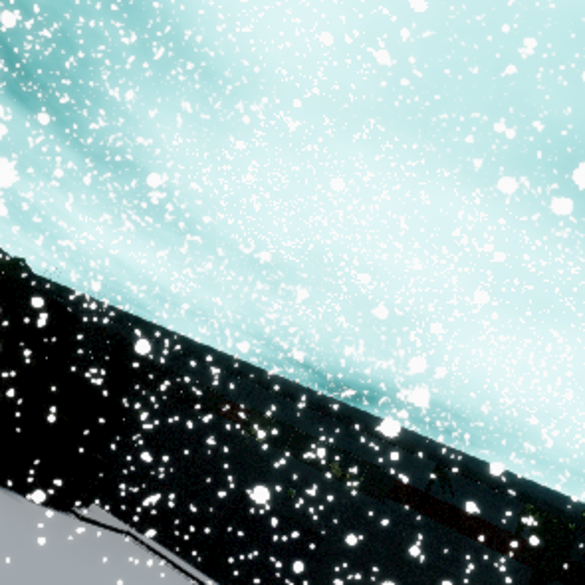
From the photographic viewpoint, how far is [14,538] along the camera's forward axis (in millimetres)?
18633

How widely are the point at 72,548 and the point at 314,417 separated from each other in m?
15.0

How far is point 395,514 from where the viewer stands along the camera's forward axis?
96.3 ft

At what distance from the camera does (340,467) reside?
31.8 meters

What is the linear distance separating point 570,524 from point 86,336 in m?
23.5

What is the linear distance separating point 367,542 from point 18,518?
15742 millimetres

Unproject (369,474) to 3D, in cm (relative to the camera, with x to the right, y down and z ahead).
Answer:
(377, 916, 3106)

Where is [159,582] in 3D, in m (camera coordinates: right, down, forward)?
(-5.31, 11.60, 24.42)

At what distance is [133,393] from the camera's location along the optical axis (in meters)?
38.4

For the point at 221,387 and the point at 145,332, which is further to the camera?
the point at 145,332

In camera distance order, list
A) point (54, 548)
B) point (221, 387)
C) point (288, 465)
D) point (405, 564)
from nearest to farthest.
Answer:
point (54, 548) < point (405, 564) < point (288, 465) < point (221, 387)

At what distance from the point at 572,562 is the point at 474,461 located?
561cm

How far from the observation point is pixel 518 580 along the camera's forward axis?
26.5 meters

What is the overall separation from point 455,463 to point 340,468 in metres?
5.70

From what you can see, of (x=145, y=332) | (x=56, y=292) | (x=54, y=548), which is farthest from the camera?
(x=56, y=292)

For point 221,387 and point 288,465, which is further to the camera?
point 221,387

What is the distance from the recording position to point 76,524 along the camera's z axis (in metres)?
26.5

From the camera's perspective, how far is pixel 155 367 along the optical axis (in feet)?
128

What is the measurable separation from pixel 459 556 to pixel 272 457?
34.3 ft

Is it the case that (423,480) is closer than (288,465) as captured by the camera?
Yes

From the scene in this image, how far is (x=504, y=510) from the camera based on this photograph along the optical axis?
28.1 meters

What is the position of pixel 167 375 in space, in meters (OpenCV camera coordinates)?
(-7.72, 5.27, 38.39)

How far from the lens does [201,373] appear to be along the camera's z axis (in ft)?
123
